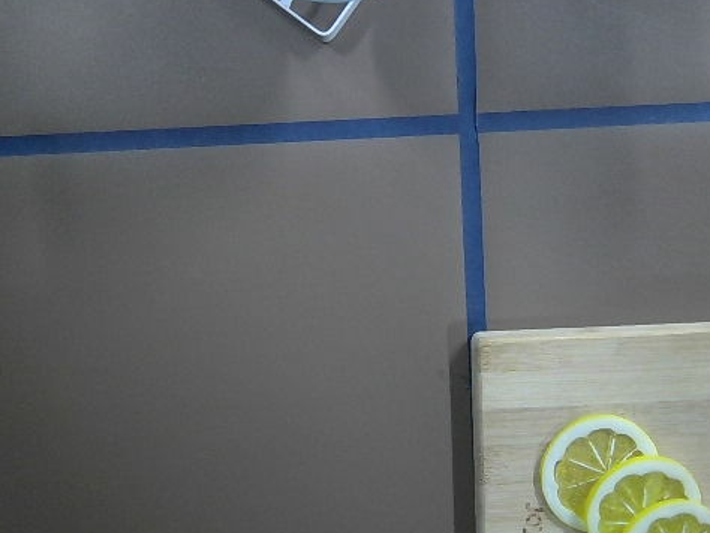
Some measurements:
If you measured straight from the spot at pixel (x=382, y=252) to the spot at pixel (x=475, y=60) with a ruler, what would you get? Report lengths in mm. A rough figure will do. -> 107
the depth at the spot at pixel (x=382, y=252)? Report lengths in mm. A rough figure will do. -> 356
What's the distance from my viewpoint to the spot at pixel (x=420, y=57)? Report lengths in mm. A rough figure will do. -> 347
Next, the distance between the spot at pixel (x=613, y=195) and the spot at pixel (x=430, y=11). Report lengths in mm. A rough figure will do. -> 132
